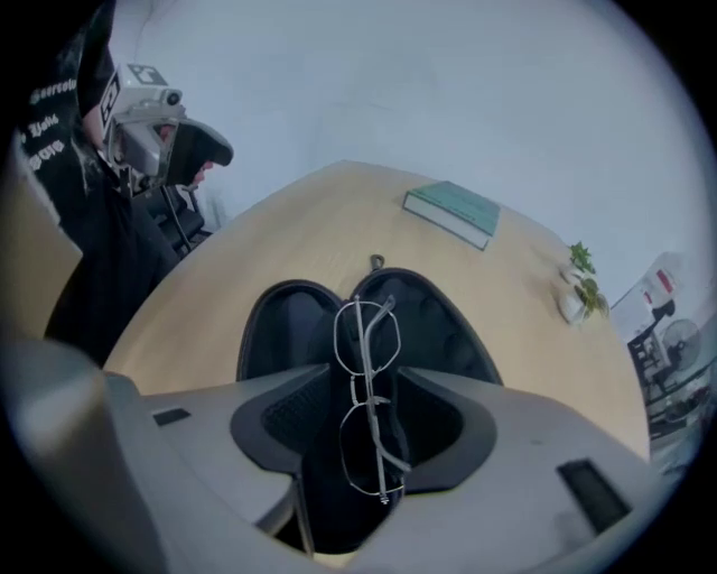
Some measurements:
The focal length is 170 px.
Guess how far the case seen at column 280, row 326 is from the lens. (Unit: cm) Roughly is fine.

12cm

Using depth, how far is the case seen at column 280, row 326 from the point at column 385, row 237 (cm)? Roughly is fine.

18cm

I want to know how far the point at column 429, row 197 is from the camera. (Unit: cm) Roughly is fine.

28cm

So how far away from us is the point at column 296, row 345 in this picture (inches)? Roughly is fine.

5in

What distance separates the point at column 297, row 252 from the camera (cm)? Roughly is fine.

20cm

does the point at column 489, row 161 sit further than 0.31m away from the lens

yes

